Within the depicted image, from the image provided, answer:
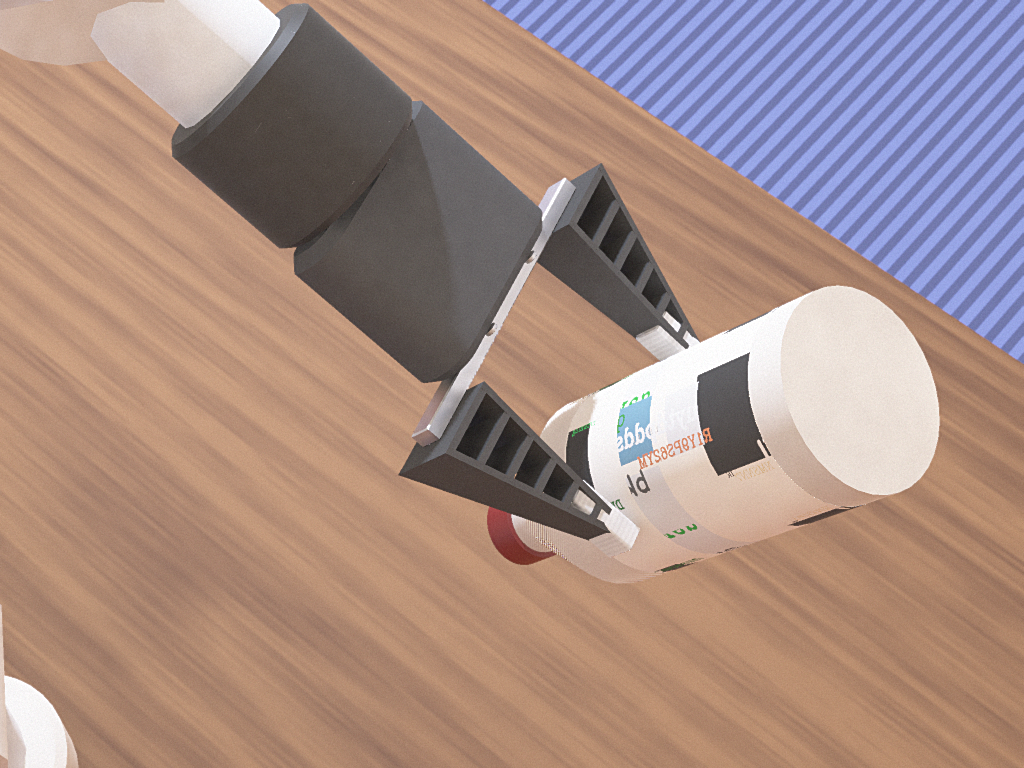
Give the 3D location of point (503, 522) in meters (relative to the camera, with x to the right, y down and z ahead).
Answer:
(-0.003, 0.052, 0.827)

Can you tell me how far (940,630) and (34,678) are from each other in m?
0.399

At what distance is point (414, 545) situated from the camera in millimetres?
1004

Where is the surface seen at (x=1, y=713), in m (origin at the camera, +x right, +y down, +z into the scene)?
(-0.194, 0.126, 0.846)

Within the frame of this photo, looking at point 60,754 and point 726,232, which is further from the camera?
point 726,232

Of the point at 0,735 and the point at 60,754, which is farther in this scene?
the point at 60,754

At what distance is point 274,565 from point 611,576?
0.260 m

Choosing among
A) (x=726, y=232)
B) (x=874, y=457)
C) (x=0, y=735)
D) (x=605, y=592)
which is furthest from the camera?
(x=726, y=232)

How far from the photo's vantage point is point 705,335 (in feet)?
3.462

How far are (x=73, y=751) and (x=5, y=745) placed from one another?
105 millimetres

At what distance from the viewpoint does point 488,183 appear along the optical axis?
29.16 inches

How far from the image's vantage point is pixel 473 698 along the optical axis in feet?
3.178

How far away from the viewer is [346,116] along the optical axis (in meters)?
0.691

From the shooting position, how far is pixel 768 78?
7.048 ft

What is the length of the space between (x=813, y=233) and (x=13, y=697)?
0.437 meters

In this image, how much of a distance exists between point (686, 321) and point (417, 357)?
0.383ft

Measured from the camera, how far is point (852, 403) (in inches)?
27.50

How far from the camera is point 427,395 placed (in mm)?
1041

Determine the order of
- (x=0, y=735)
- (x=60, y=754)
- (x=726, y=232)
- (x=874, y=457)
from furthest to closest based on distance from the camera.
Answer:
(x=726, y=232), (x=60, y=754), (x=0, y=735), (x=874, y=457)

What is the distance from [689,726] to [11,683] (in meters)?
0.290

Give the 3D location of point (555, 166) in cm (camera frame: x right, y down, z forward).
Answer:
(2.2, -10.8, 110.3)

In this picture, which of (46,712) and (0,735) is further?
(46,712)

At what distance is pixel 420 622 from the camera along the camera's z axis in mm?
986
